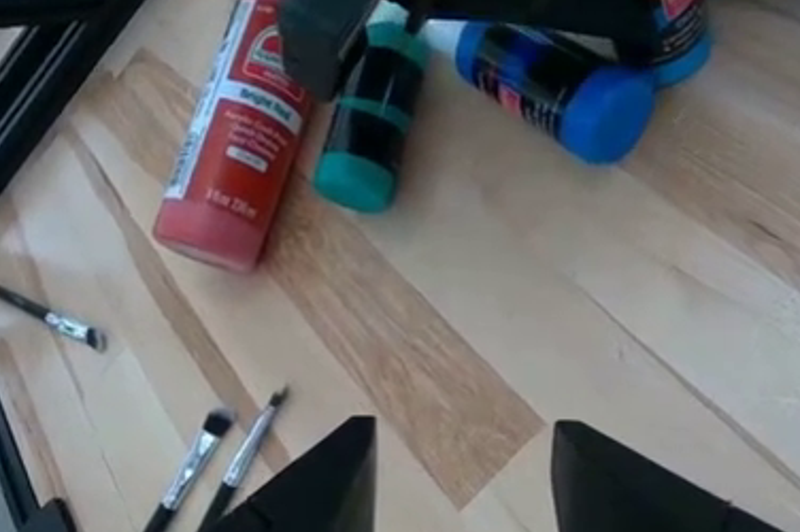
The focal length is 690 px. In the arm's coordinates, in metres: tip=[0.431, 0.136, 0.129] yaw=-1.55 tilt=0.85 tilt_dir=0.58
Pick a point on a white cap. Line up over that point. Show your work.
White cap: at (439, 41)
Where the gripper would land: (659, 507)
Offset right in the picture ≈ -0.069 m
Offset up in the picture ≈ 0.204 m
Picture right, in the arm's axes = (cos(yaw), sin(yaw)) = (cos(-1.55), sin(-1.55)) = (0.021, -1.000)
Picture up, in the arm's axes = (-sin(yaw), cos(yaw)) = (1.000, 0.021)
Move = offset right × picture right + offset up × picture up = -0.069 × (0.021, -1.000) + 0.204 × (1.000, 0.021) = (0.203, 0.073) m
Target = tip + move = (0.431, 0.136) + (0.203, 0.073) = (0.634, 0.209) m
Distance to move = √(0.203² + 0.073²) = 0.216 m
Already lined up (within 0.02 m)? 0.216 ≥ 0.02, so no
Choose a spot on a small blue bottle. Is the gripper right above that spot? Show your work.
Small blue bottle: at (577, 94)
Where the gripper would land: (659, 507)
Offset right in the picture ≈ -0.005 m
Offset up in the picture ≈ 0.137 m
Picture right, in the arm's axes = (cos(yaw), sin(yaw)) = (cos(-1.55), sin(-1.55)) = (0.021, -1.000)
Picture up, in the arm's axes = (-sin(yaw), cos(yaw)) = (1.000, 0.021)
Move = offset right × picture right + offset up × picture up = -0.005 × (0.021, -1.000) + 0.137 × (1.000, 0.021) = (0.137, 0.008) m
Target = tip + move = (0.431, 0.136) + (0.137, 0.008) = (0.568, 0.144) m
Distance to move = √(0.137² + 0.008²) = 0.137 m
Lined up (within 0.02 m)? 0.137 ≥ 0.02, so no
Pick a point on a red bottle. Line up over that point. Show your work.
Red bottle: at (237, 158)
Where the gripper would land: (659, 507)
Offset right in the picture ≈ -0.155 m
Offset up in the picture ≈ 0.154 m
Picture right, in the arm's axes = (cos(yaw), sin(yaw)) = (cos(-1.55), sin(-1.55)) = (0.021, -1.000)
Picture up, in the arm's axes = (-sin(yaw), cos(yaw)) = (1.000, 0.021)
Move = offset right × picture right + offset up × picture up = -0.155 × (0.021, -1.000) + 0.154 × (1.000, 0.021) = (0.151, 0.158) m
Target = tip + move = (0.431, 0.136) + (0.151, 0.158) = (0.582, 0.294) m
Distance to move = √(0.151² + 0.158²) = 0.219 m
Already lined up (within 0.02 m)? 0.219 ≥ 0.02, so no
